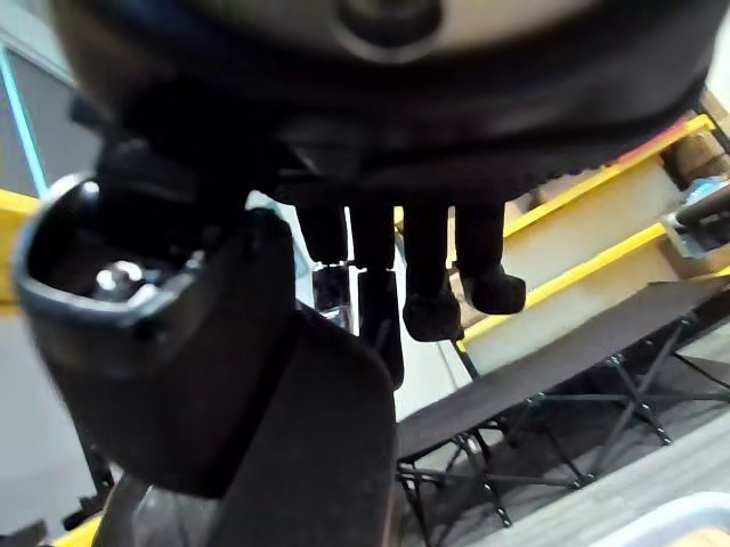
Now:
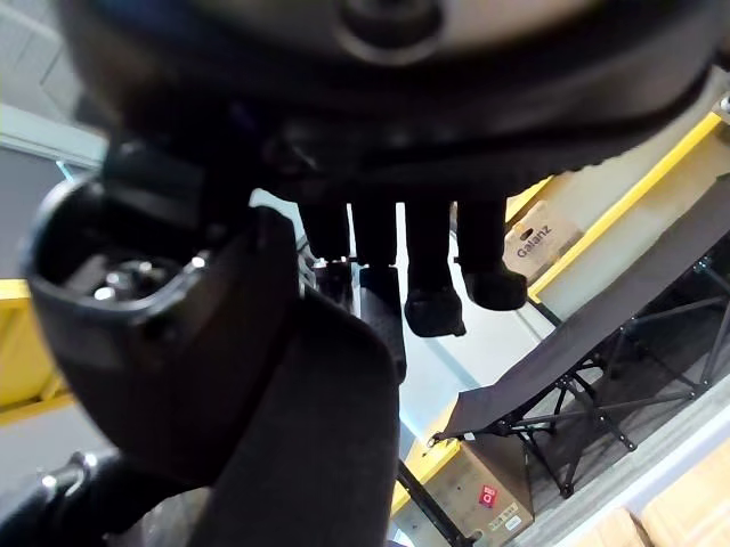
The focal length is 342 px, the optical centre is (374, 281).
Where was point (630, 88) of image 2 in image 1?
on the gripper
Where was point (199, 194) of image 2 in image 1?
on the gripper
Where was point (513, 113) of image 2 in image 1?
on the gripper
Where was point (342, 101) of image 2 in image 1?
on the gripper
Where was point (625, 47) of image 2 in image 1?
on the gripper
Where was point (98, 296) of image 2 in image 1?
moved
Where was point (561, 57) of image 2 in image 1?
on the gripper
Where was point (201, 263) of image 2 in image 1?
moved
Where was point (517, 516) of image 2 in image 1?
out of view
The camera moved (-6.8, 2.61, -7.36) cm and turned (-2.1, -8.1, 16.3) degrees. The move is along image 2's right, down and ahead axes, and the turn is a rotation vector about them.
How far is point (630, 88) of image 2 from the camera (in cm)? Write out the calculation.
In image 1: it moves with the camera, so can't triangulate
Depth by eye ≈ 4.5 cm
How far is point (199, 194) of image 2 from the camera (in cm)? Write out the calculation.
In image 1: it moves with the camera, so can't triangulate
Depth by eye ≈ 5.2 cm
